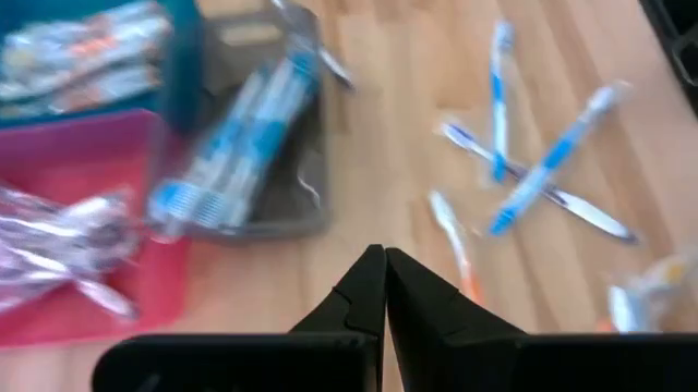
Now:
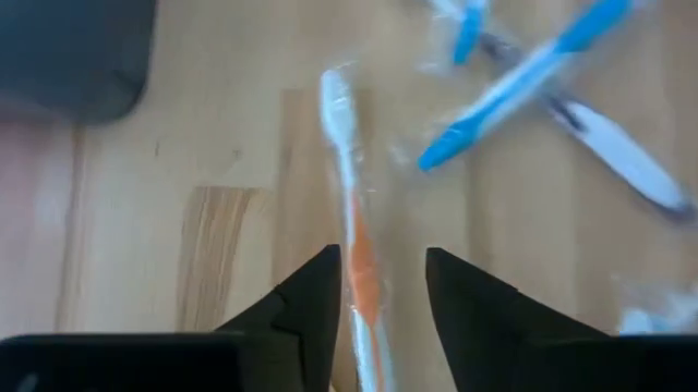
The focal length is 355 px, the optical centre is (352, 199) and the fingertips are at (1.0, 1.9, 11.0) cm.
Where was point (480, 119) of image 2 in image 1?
[515, 207]
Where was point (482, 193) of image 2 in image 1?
[525, 245]
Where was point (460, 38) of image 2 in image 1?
[496, 170]
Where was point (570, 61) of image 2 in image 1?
[553, 171]
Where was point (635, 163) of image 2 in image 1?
[597, 216]
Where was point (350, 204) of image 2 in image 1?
[462, 258]
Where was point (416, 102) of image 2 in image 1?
[479, 203]
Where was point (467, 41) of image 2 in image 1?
[499, 169]
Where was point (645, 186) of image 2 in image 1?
[605, 227]
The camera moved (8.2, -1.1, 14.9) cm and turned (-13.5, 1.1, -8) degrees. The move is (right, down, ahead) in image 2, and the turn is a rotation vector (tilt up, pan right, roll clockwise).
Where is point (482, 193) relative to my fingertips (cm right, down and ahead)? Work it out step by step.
Match in image 1: (525, 245)
Lens distortion: small
Without the rotation = (525, 245) rotated by (13.5, -1.1, 8) degrees = (513, 184)
Disparity in x = 513 − 482 = 31 px
Pixels from centre = 513 − 352 = 161 px
Depth = (focal length × move right − pixels from centre × move ahead) / disparity = (355 × 8.2 − 161 × 14.9) / 31 = (2911 − 2398.9) / 31 = 512.1 / 31 = 16.5 cm
Right of the camera = (x − centre x) × depth / focal length = (482 − 352) × 16.5 / 355 = 6.0 cm
Down from the camera = (y − centre y) × depth / focal length = (193 − 199) × 16.5 / 355 = -0.3 cm
From the fingertips = (right, down, depth) − fingertips = (6.0, -0.3, 16.5) − (1.0, 1.9, 11.0) = (5.0, -2.2, 5.5) cm
Between the fingers? no
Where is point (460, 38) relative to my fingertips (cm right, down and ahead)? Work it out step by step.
Match in image 1: (496, 170)
Lens distortion: small
Without the rotation = (496, 170) rotated by (13.5, -1.1, 8) degrees = (503, 104)
Disparity in y = 104 − 38 = 66 px
Pixels from centre = 104 − 199 = -95 px
Depth = (focal length × move down − pixels from centre × move ahead) / disparity = (355 × (-1.1) − (-95) × 14.9) / 66 = (-390.5 − (-1415.5)) / 66 = 1025 / 66 = 15.5 cm
Right of the camera = (x − centre x) × depth / focal length = (460 − 352) × 15.5 / 355 = 4.7 cm
Down from the camera = (y − centre y) × depth / focal length = (38 − 199) × 15.5 / 355 = -7.0 cm
From the fingertips = (right, down, depth) − fingertips = (4.7, -7.0, 15.5) − (1.0, 1.9, 11.0) = (3.7, -8.9, 4.5) cm
Between the fingers? no
